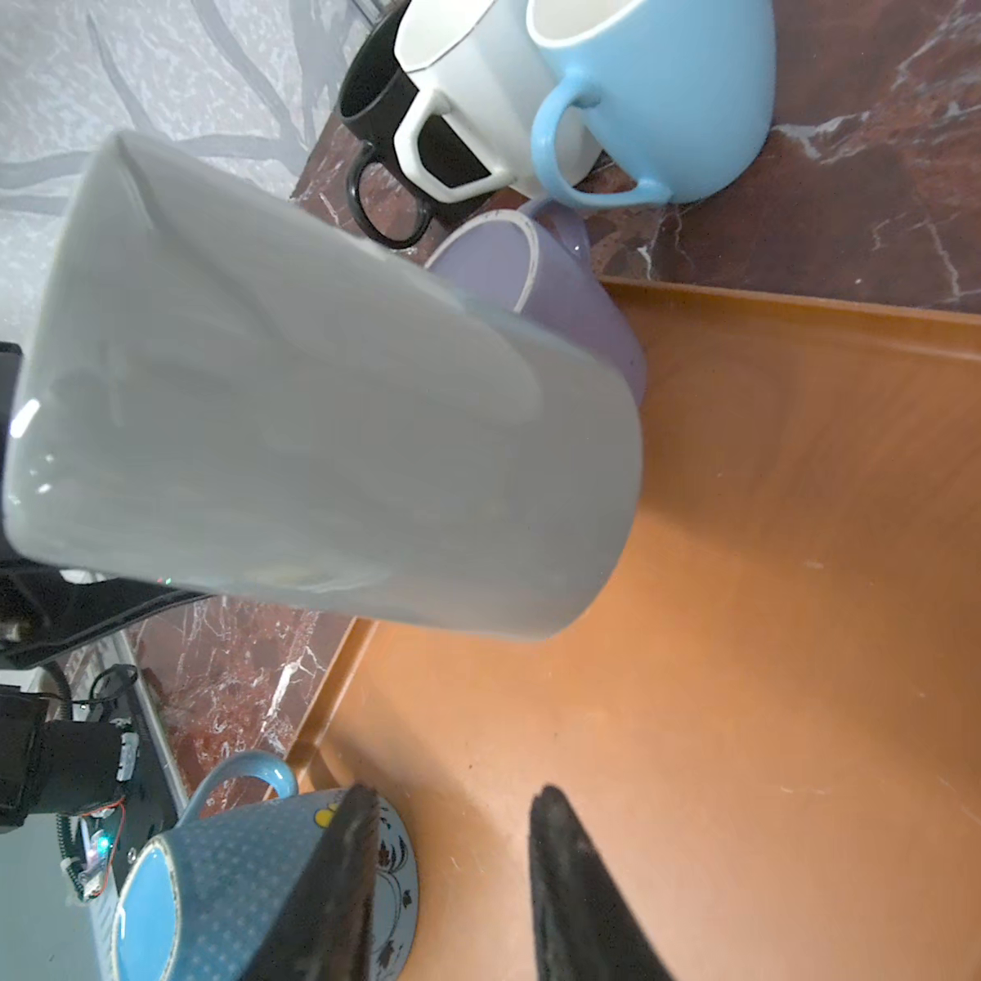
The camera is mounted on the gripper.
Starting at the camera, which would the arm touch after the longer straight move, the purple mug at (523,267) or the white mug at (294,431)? the purple mug
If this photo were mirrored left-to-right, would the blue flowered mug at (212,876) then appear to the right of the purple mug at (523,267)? yes
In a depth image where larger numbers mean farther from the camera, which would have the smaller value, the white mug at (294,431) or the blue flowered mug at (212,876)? the white mug
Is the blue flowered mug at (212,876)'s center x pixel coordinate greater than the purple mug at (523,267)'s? no
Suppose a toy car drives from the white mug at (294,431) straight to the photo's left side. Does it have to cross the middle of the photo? no
